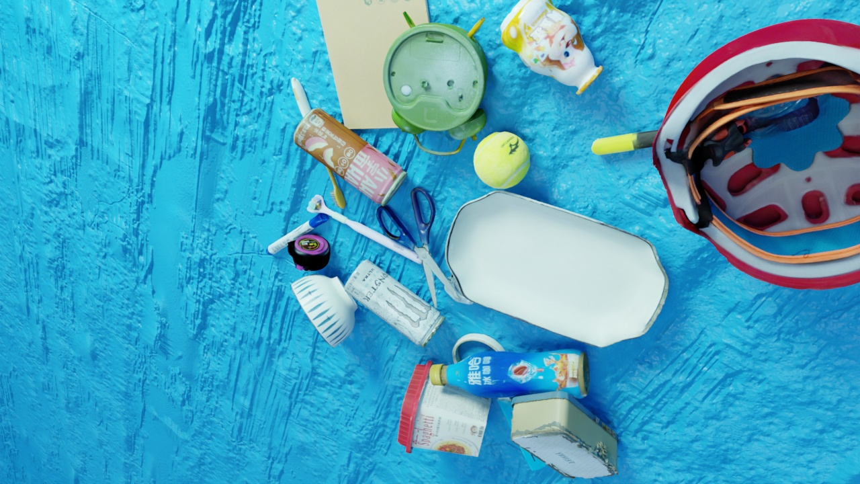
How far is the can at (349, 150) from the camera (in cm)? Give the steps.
Opposite edges: (300, 121), (396, 190)
Actual span: about 15.4 cm
Span in pixels = sqrt((396 - 300)^2 + (190 - 121)^2) = 118 px
Focal length: about 620 px
Distance from the camera = focal length * actual span / span in pixels = 620 * 15.4 / 118 = 80.9 cm
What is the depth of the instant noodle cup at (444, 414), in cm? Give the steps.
Opposite edges: (432, 361), (432, 450)
Actual span: about 13.3 cm
Span in pixels = 450 - 361 = 89 px
Distance from the camera = focal length * actual span / span in pixels = 620 * 13.3 / 89 = 92.7 cm
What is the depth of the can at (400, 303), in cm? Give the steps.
Opposite edges: (352, 273), (434, 333)
Actual span: about 14.9 cm
Span in pixels = sqrt((434 - 352)^2 + (333 - 273)^2) = 102 px
Distance from the camera = focal length * actual span / span in pixels = 620 * 14.9 / 102 = 90.6 cm
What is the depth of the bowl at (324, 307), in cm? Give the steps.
Opposite edges: (303, 276), (346, 338)
Actual span: about 11.4 cm
Span in pixels = sqrt((346 - 303)^2 + (338 - 276)^2) = 75 px
Distance from the camera = focal length * actual span / span in pixels = 620 * 11.4 / 75 = 94.2 cm
